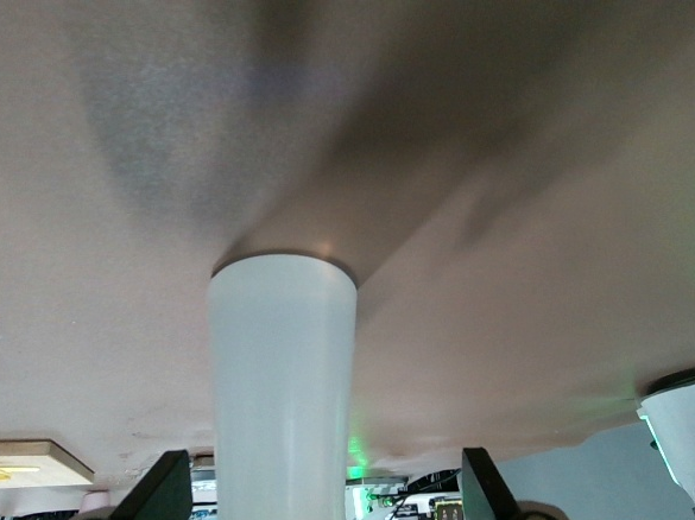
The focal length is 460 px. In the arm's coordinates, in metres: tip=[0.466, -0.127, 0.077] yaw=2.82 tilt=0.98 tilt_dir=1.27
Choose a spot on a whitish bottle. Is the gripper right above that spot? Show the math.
Whitish bottle: pixel (285, 429)
Spot straight below the gripper: (323, 255)
Gap right in the image: about -0.018 m
Gap up in the image: about -0.015 m
Image right, in the arm's axes = (cos(yaw), sin(yaw)) = (cos(2.82), sin(2.82)) = (-0.949, 0.316)
Image up, in the arm's axes = (-sin(yaw), cos(yaw)) = (-0.316, -0.949)
Move = gap right * image right + gap up * image up = -0.018 * (-0.949, 0.316) + (-0.015) * (-0.316, -0.949) = (0.022, 0.009) m
Target = tip + move = (0.466, -0.127) + (0.022, 0.009) = (0.488, -0.118) m
Distance to move = sqrt(0.022^2 + 0.009^2) = 0.024 m
Lined up (within 0.02 m)? 0.024 >= 0.02, so no
